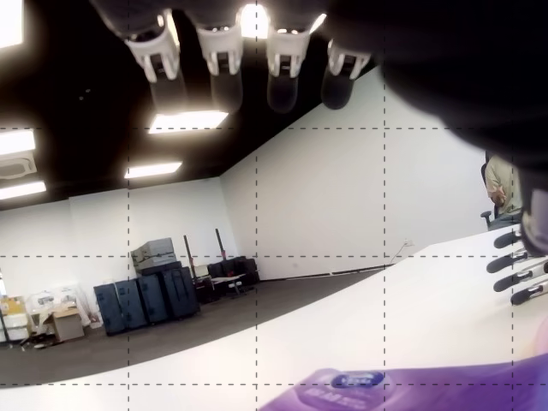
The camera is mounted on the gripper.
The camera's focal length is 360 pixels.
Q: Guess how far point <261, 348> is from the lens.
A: 44.9cm
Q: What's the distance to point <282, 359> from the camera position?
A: 38.6cm
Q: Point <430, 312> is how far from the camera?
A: 38.7cm
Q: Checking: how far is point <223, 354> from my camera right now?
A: 45.6cm
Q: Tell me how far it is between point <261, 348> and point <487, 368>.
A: 31.5cm
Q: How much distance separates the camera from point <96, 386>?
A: 37.2cm
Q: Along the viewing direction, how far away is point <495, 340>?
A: 23.3cm
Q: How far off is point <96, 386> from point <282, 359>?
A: 25.1cm
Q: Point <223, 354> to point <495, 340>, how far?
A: 35.0cm
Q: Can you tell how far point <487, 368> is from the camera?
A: 19.2cm
